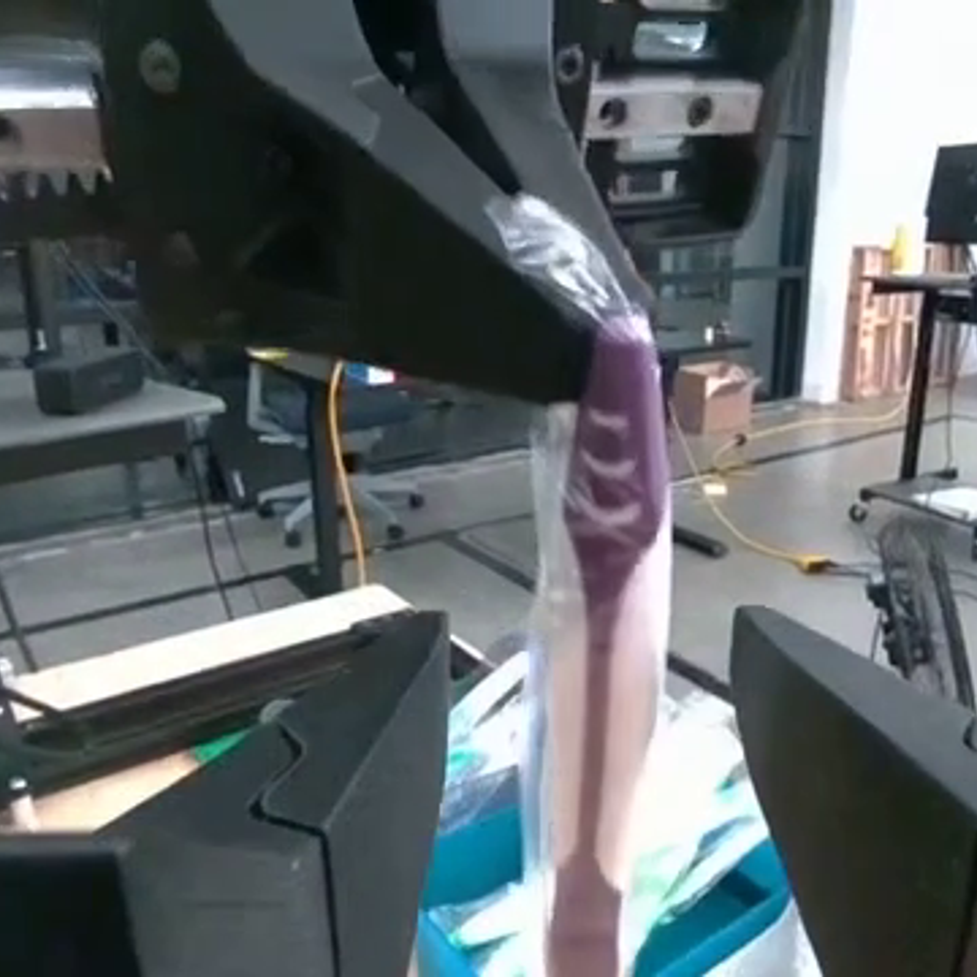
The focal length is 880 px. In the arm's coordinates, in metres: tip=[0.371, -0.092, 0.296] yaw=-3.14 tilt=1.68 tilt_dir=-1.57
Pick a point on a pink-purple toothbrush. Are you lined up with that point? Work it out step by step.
Pink-purple toothbrush: at (617, 476)
Where the gripper would land if it went straight down: (608, 638)
Error right in the image ≈ 0.000 m
Error up in the image ≈ -0.013 m, after correcting for the viewing angle (in raw pixels, the point is above the landing spot)
Image right, in the arm's axes = (cos(yaw), sin(yaw)) = (cos(-3.14), sin(-3.14)) = (-1.000, -0.002)
Image up, in the arm's axes = (-sin(yaw), cos(yaw)) = (0.002, -1.000)
Move = error right · image right + error up · image up = 0.000 · (-1.000, -0.002) + (-0.013) · (0.002, -1.000) = (0.000, 0.013) m
Goal = tip + move = (0.371, -0.092) + (0.000, 0.013) = (0.371, -0.079) m
Length of the move = √(0.000² + 0.013²) = 0.013 m
Lined up (within 0.02 m)? 0.013 < 0.02, so yes
